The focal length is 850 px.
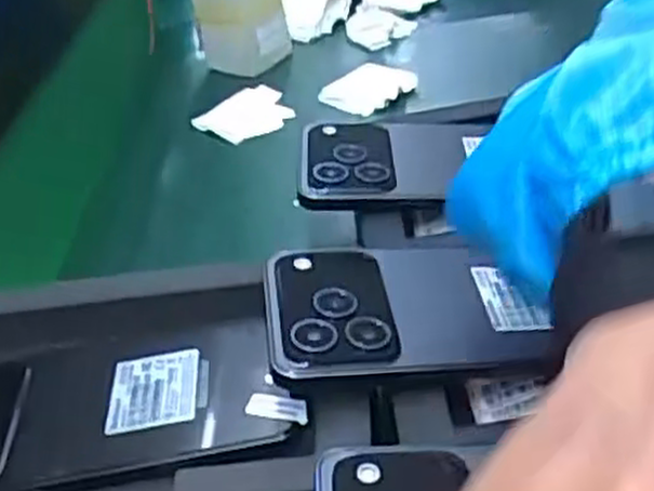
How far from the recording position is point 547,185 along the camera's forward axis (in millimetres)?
247

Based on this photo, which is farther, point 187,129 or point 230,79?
point 230,79

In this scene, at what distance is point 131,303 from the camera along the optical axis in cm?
39.1

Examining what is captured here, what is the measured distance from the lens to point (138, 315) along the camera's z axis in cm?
39.5

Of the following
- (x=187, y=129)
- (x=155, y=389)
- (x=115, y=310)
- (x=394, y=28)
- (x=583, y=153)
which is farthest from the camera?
(x=394, y=28)

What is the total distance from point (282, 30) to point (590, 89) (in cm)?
41.2

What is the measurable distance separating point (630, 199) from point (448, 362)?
11.7 centimetres

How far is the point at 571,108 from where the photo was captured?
0.244 meters

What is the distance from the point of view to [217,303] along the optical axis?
1.283 feet

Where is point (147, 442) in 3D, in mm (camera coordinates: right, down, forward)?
(-70, 76, 337)

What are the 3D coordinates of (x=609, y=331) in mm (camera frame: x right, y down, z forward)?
(60, 18, 180)

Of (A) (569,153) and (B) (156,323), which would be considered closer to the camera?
(A) (569,153)

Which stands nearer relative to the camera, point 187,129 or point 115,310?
point 115,310

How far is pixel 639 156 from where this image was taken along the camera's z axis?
225 millimetres

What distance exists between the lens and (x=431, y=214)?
421mm

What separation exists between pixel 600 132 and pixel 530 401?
0.128 m

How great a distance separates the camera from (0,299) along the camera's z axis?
399 mm

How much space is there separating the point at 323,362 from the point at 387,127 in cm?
18.4

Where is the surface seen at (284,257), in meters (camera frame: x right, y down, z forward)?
(-0.017, 0.005, 0.354)

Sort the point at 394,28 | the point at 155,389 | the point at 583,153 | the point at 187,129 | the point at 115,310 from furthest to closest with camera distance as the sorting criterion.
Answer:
1. the point at 394,28
2. the point at 187,129
3. the point at 115,310
4. the point at 155,389
5. the point at 583,153

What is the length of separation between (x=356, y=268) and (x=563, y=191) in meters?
0.128

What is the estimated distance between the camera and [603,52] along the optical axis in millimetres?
249

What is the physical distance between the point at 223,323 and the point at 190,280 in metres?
0.025
